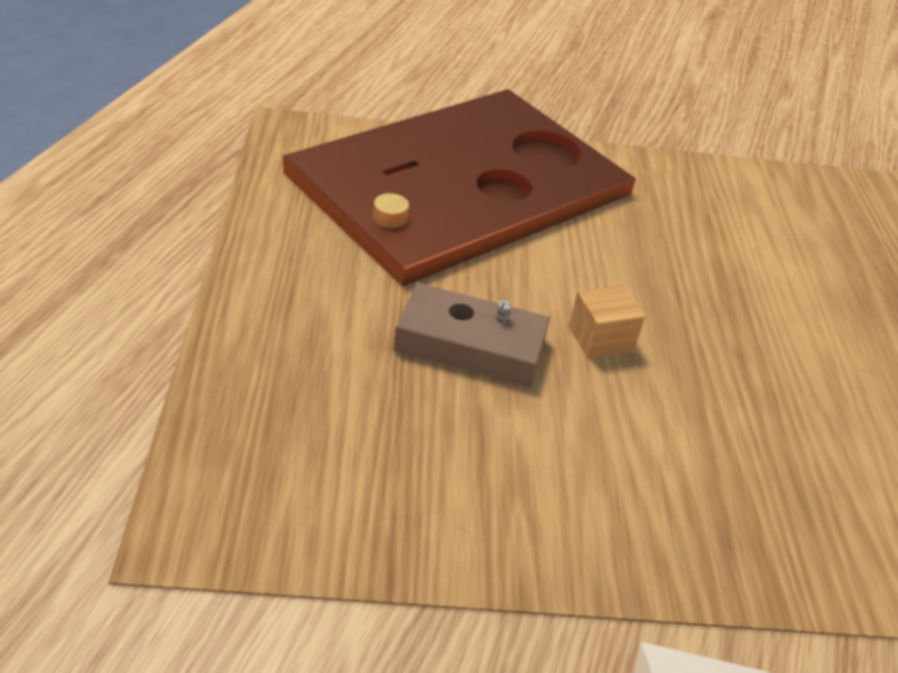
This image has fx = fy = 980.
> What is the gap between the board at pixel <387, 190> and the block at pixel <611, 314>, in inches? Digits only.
2.4
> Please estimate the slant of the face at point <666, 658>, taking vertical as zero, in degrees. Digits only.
50
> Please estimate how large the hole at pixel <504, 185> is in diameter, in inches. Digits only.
1.1
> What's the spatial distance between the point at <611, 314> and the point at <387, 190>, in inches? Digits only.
5.3
